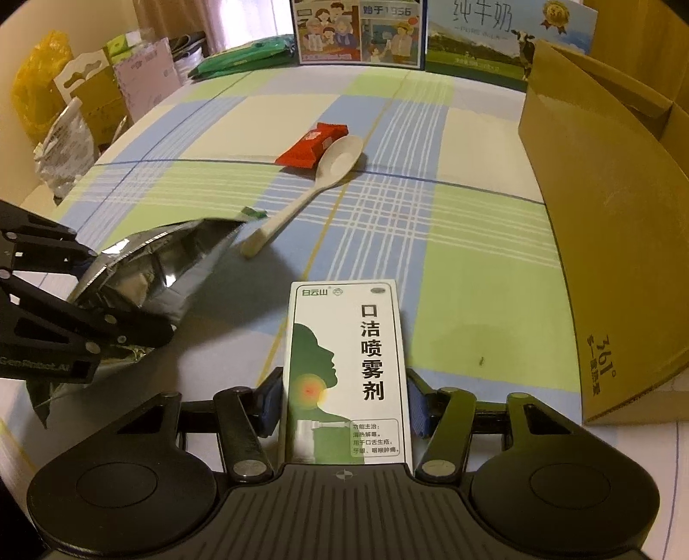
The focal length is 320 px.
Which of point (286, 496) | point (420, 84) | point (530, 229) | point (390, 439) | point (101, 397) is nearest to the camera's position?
point (286, 496)

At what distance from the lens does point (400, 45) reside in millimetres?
398

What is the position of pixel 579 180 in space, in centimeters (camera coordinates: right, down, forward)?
(16.6, -8.2, 17.1)

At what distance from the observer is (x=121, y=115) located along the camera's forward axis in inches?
31.46

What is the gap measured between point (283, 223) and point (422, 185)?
122 millimetres

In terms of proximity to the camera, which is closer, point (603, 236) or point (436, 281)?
point (603, 236)

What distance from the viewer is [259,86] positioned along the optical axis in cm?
42.2

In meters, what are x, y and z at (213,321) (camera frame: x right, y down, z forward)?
(-0.083, 0.015, 0.197)

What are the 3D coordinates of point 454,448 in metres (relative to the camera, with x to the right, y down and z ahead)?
(0.025, 0.033, 0.063)

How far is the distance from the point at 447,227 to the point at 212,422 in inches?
8.16

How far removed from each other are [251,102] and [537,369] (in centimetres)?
46.3

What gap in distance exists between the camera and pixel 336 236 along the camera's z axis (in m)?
0.231

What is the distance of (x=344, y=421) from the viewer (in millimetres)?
116

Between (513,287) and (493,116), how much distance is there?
0.895ft

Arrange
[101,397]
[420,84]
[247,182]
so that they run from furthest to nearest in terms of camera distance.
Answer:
[420,84] > [247,182] > [101,397]

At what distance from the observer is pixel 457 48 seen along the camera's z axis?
0.371 meters

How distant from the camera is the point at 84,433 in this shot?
15.3 cm

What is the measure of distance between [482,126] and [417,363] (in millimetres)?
303

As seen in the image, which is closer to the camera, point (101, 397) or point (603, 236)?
point (603, 236)

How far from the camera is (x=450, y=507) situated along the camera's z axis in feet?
0.149

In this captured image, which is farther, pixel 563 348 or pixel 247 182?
pixel 247 182

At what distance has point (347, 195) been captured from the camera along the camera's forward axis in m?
0.257

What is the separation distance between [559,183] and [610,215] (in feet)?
0.286
